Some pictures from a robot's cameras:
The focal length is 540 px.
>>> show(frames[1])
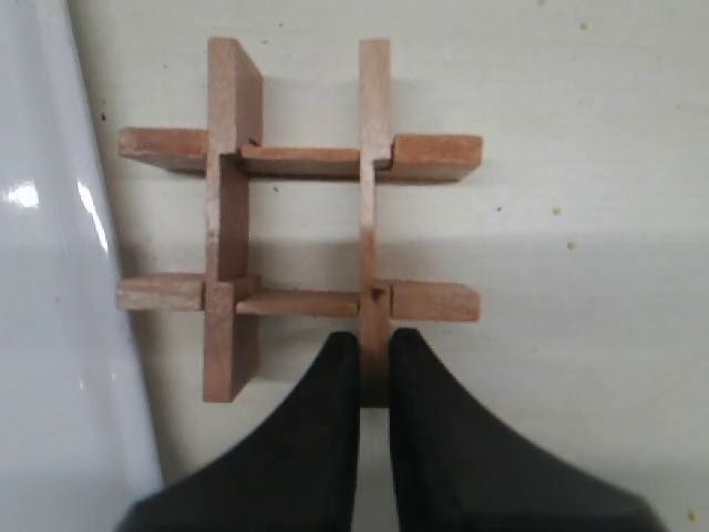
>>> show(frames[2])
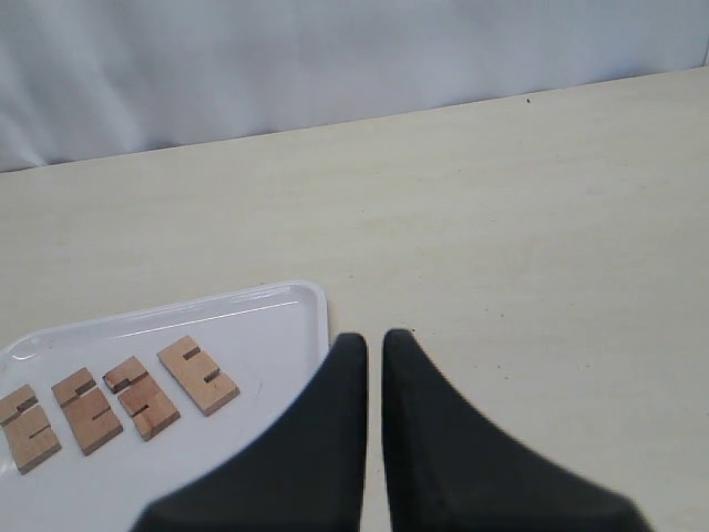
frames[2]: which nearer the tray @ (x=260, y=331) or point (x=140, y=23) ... tray @ (x=260, y=331)
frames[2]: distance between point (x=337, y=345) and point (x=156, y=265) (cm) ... 43.3
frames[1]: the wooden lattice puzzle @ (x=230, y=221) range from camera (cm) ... 12.2
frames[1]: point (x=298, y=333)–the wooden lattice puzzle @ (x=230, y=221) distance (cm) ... 3.4
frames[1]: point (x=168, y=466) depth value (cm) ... 13.6
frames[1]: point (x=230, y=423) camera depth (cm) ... 13.6
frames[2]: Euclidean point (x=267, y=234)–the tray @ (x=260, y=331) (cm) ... 13.5
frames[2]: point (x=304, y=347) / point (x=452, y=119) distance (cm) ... 38.6
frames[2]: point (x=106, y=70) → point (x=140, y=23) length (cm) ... 7.8
